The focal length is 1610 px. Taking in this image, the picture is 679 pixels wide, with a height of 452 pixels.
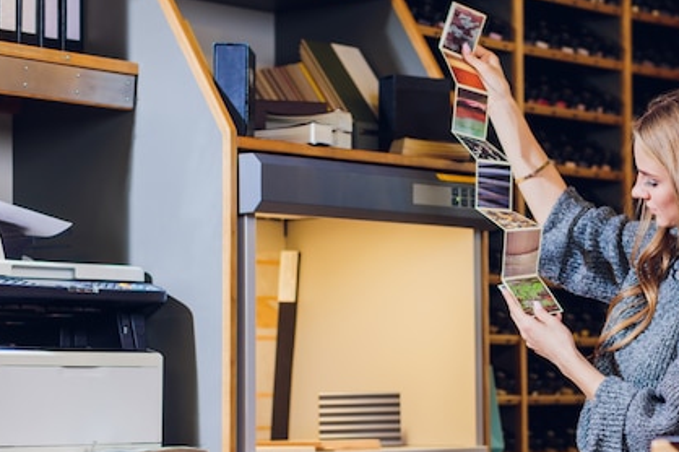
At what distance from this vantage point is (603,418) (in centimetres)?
268

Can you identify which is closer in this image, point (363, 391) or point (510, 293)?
point (510, 293)

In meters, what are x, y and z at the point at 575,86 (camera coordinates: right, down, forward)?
(0.66, -0.39, 4.48)

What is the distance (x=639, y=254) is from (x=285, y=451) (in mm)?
862

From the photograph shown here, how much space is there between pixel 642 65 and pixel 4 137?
1882 millimetres

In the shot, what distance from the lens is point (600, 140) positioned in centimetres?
453

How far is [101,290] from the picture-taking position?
309cm

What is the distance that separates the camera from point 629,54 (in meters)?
4.49

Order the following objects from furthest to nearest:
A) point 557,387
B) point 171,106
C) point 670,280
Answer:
point 557,387 > point 171,106 > point 670,280

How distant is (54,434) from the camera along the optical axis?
2997 millimetres

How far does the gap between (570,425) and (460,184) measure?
3.56ft

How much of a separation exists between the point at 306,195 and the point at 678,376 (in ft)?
3.09

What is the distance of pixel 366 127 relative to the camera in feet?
11.9

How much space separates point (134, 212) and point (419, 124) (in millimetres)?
679

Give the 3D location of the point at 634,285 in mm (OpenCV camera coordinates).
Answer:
(528, 106, 2872)

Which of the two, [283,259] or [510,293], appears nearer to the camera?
[510,293]

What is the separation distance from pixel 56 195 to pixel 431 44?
1116mm

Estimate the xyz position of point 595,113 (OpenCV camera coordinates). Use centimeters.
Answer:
(70, -31, 441)

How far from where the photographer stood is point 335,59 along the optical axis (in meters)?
3.74

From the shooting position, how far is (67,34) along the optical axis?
340cm

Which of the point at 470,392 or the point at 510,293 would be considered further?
the point at 470,392

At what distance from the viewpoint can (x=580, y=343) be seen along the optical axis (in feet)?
14.2

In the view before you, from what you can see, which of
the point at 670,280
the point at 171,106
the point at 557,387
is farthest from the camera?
the point at 557,387
